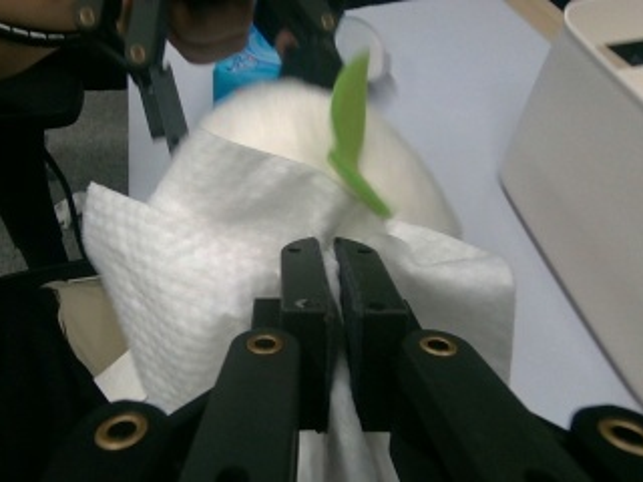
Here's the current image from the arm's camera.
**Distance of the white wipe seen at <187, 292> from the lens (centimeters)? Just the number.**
10.7

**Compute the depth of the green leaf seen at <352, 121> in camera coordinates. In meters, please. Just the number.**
0.142

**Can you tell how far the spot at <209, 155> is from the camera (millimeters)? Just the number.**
118

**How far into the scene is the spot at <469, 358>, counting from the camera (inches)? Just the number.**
2.7

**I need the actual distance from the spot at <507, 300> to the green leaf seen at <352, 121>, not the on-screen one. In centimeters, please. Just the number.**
7.1

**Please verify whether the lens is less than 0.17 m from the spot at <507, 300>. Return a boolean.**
True

